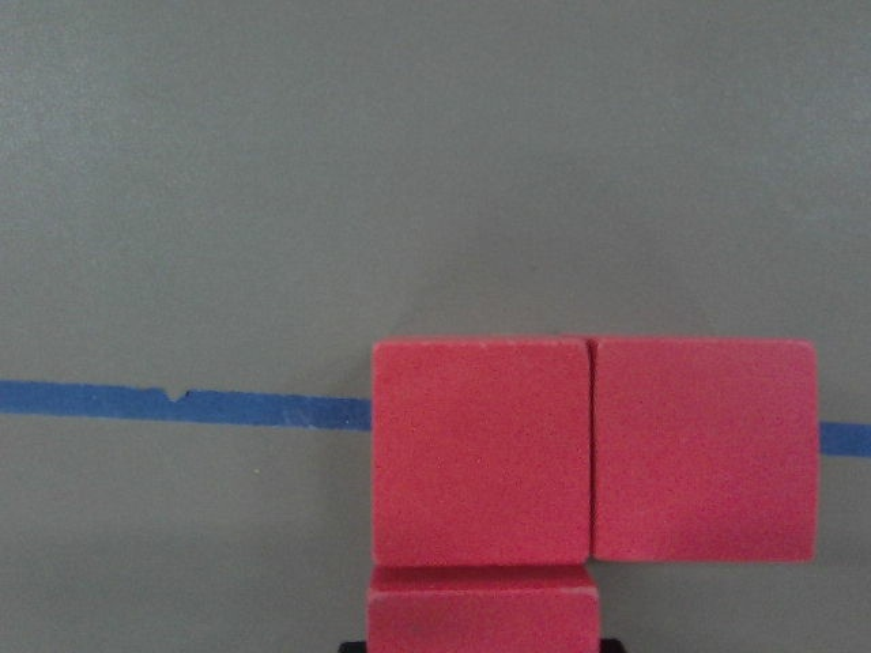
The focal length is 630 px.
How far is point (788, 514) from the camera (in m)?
0.143
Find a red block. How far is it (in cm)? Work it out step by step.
Position in the image: (705, 427)
Edge pixels: (593, 448), (819, 450)
Apparent span = √((819 - 593)² + (450 - 448)²) = 226 px
Real span ≈ 5.2 cm
Distance = focal length × real span / apparent span = 630 × 5.2 / 226 = 14.5 cm
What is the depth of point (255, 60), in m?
0.190
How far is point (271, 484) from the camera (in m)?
0.191
